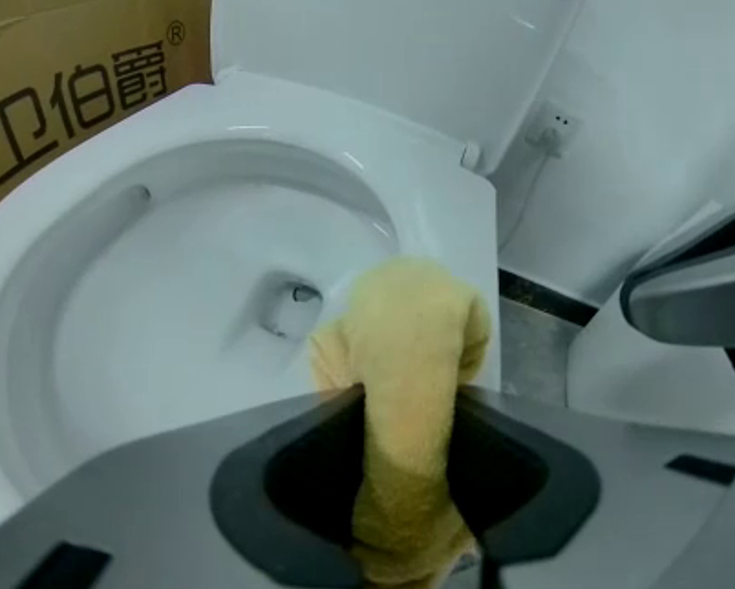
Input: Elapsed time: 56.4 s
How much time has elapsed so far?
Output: So far, 56.4 s have elapsed.
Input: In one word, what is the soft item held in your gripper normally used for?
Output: Cleaning
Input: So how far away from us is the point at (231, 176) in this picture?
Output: 11.0 inches.
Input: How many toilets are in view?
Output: Just one
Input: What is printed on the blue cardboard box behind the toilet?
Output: The cardboard box is brown, not blue, and it has dark Chinese characters printed on it.
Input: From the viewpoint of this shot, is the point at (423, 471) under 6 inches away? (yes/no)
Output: Yes.
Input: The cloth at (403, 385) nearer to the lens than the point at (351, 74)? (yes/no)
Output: Yes.
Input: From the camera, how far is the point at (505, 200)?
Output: 21.6 inches.
